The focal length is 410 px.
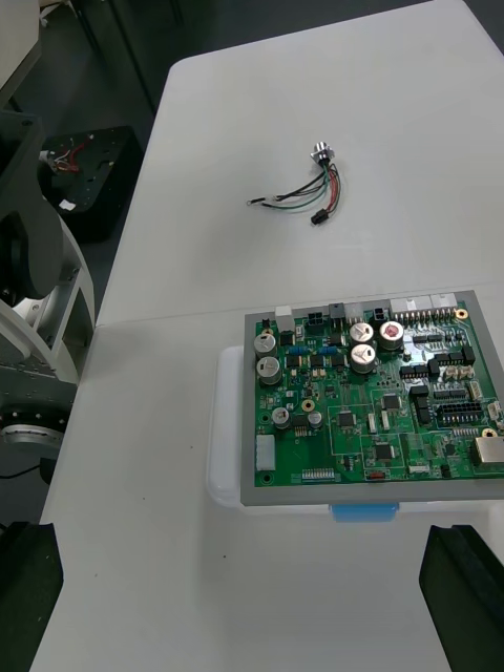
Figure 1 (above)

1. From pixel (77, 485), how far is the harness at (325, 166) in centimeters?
about 60.5cm
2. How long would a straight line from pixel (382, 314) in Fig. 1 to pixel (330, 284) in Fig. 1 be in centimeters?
about 23.0cm
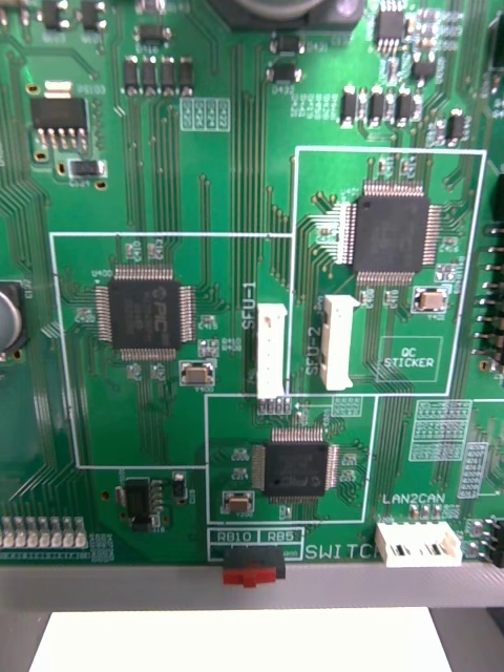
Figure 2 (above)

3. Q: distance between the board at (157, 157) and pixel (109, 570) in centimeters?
about 6.8cm
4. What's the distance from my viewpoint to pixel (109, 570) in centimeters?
about 7.2cm
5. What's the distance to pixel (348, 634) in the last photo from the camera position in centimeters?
about 23.7cm
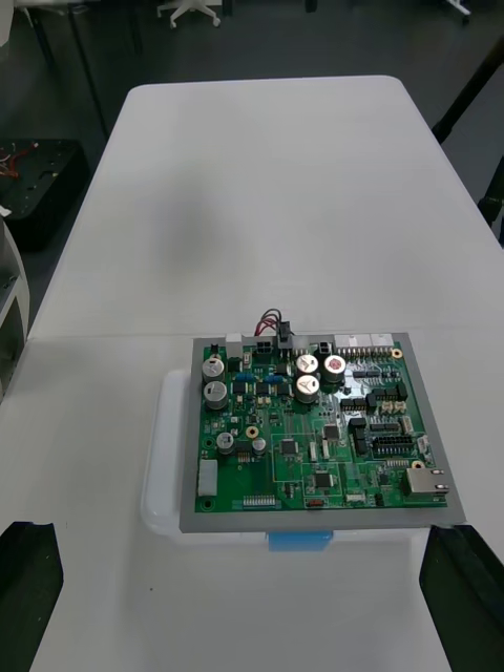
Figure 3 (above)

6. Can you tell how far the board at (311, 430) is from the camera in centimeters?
about 31.7cm
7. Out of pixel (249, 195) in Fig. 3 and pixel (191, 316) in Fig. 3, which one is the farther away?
pixel (249, 195) in Fig. 3
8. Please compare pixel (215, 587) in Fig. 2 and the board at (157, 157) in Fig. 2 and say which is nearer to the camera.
the board at (157, 157) in Fig. 2
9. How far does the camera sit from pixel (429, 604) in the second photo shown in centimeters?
about 7.6cm
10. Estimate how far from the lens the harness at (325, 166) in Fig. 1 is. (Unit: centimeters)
about 69.5cm
